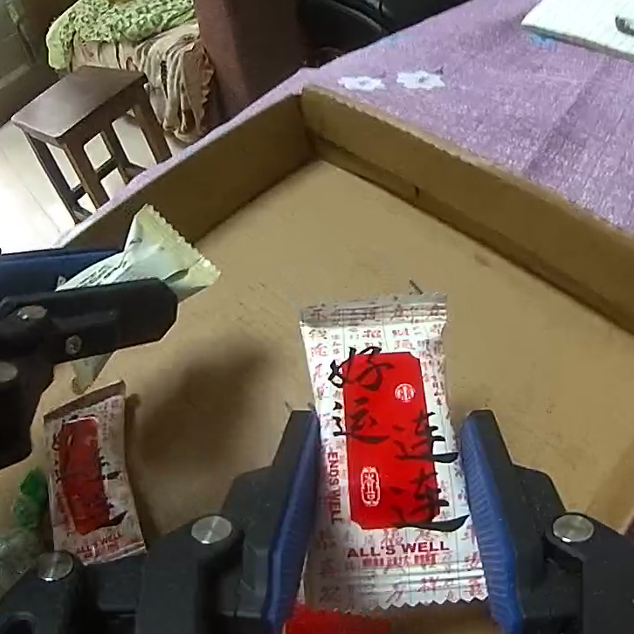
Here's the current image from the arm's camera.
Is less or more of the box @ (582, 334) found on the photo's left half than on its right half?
Less.
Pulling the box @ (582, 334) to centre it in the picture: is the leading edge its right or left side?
Left.
